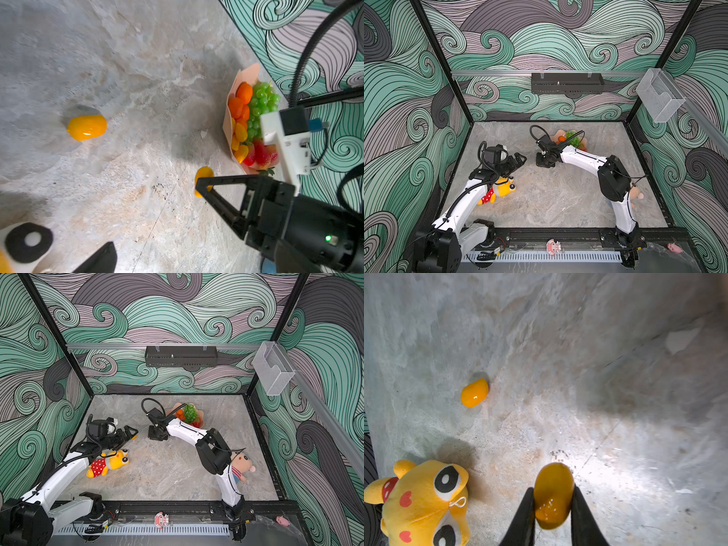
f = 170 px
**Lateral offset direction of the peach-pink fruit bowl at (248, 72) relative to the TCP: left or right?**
right

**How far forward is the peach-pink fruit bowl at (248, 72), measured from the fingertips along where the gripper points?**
approx. 33.9 centimetres

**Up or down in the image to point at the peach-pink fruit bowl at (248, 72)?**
up

